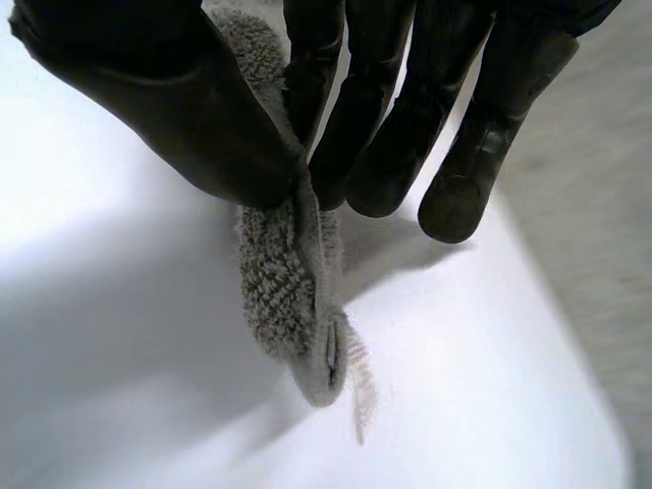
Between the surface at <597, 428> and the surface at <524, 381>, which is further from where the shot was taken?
The surface at <597, 428>
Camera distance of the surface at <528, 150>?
599 millimetres
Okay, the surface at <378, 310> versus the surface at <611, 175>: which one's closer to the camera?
The surface at <378, 310>
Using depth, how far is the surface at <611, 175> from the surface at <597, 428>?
335 millimetres
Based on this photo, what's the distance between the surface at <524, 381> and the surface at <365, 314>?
244 millimetres
